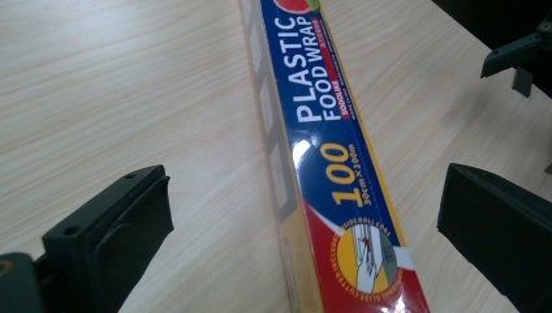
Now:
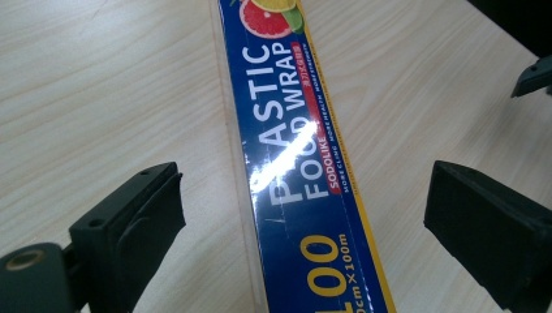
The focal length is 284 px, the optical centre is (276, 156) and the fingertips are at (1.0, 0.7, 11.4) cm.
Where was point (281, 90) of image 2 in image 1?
[304, 48]
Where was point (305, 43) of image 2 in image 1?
[321, 19]
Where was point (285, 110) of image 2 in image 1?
[308, 61]
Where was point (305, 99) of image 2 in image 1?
[322, 55]
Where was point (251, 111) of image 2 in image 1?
[283, 60]
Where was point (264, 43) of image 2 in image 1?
[291, 16]
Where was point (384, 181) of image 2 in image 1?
[380, 141]
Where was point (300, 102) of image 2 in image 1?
[318, 57]
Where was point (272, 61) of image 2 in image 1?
[297, 29]
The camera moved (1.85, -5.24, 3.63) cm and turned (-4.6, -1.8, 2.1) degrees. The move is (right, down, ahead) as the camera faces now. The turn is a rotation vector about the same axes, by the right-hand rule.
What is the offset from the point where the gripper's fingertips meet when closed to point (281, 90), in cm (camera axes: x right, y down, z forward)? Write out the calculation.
In image 1: (304, 48)
Lens distortion: small
Without the rotation = (304, 48) rotated by (4.6, 1.8, -2.1) degrees = (310, 19)
Disparity in y = 19 - 90 = -71 px
Pixels from centre = 19 - 156 = -137 px
Depth = (focal length * move down - pixels from centre * move ahead) / disparity = (284 * (-5.24) - (-137) * 3.63) / (-71) = (-1488.16 - (-497.31)) / (-71) = -990.85 / (-71) = 14.0 cm
Right of the camera = (x - centre x) * depth / focal length = (281 - 276) * 14.0 / 284 = 0.2 cm
Down from the camera = (y - centre y) * depth / focal length = (90 - 156) * 14.0 / 284 = -3.3 cm
From the fingertips = (right, down, depth) - fingertips = (0.2, -3.3, 14.0) - (1.0, 0.7, 11.4) = (-0.8, -4.0, 2.6) cm
Between the fingers? no
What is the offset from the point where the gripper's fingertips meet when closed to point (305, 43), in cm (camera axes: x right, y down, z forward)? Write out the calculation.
In image 1: (321, 19)
Lens distortion: small
Without the rotation = (321, 19) rotated by (4.6, 1.8, -2.1) degrees = (327, -13)
Disparity in y = -13 - 43 = -56 px
Pixels from centre = -13 - 156 = -169 px
Depth = (focal length * move down - pixels from centre * move ahead) / disparity = (284 * (-5.24) - (-169) * 3.63) / (-56) = (-1488.16 - (-613.47)) / (-56) = -874.69 / (-56) = 15.6 cm
Right of the camera = (x - centre x) * depth / focal length = (305 - 276) * 15.6 / 284 = 1.6 cm
Down from the camera = (y - centre y) * depth / focal length = (43 - 156) * 15.6 / 284 = -6.2 cm
From the fingertips = (right, down, depth) - fingertips = (1.6, -6.2, 15.6) - (1.0, 0.7, 11.4) = (0.6, -6.9, 4.2) cm
Between the fingers? no
